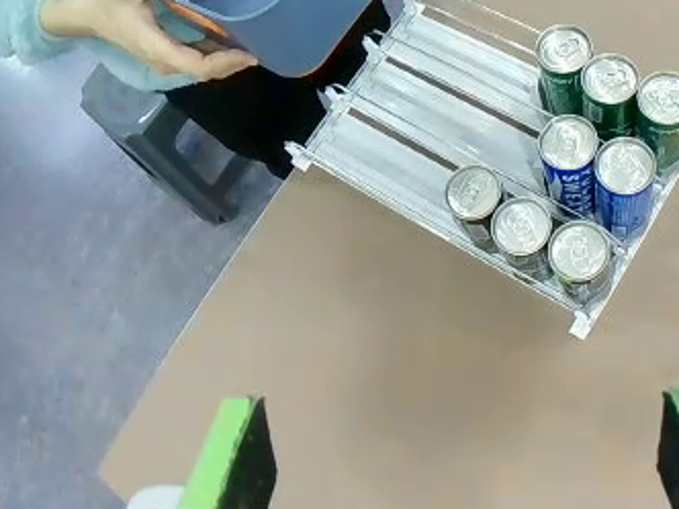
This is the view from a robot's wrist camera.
> What distance is the surface at (80, 240) from the camera at?
A) 1.43 meters
B) 2.06 meters
C) 0.99 meters
B
> Give me the range from the camera to the surface at (677, 344).
A) 0.30 meters
B) 1.38 meters
C) 0.64 meters
D) 0.14 meters
C
> Length of the straight line joining the surface at (187, 291) and the surface at (60, 176)?
A) 0.35 meters
B) 0.62 meters
C) 0.19 meters
B
> Find the distance between the surface at (187, 291) and the camera.
A) 4.18 meters
B) 0.86 meters
C) 1.90 meters
D) 9.18 meters
C
> does the surface at (459, 146) sit further than 0.6 meters away from the lens
A) No
B) Yes
B
> Tell me the distance from the viewpoint to the surface at (338, 266).
A) 1.55 meters
B) 0.40 meters
C) 0.20 meters
D) 0.78 meters
D
> How far back from the lens is the surface at (60, 176)?
A) 2.16 meters
B) 0.99 meters
A
